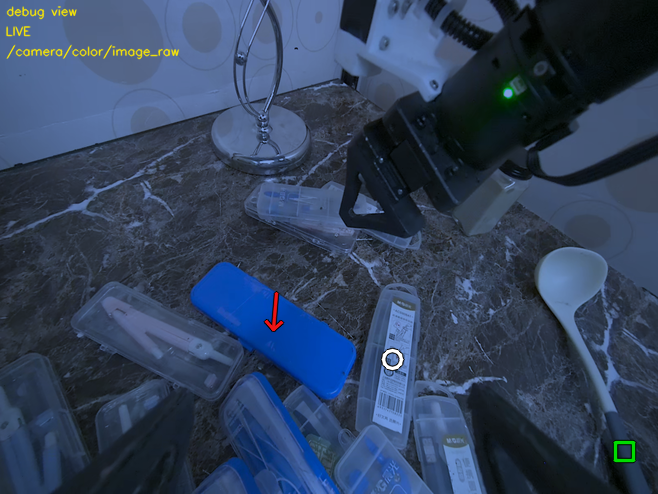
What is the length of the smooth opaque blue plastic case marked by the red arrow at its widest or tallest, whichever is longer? 16 centimeters
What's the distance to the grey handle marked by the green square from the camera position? 23 centimeters
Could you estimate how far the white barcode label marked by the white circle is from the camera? 24 centimeters
